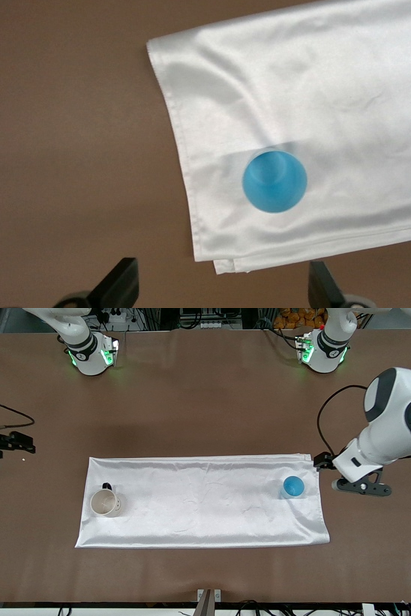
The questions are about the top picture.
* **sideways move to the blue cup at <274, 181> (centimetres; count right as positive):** +5.5
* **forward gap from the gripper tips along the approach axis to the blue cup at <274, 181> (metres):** 0.244
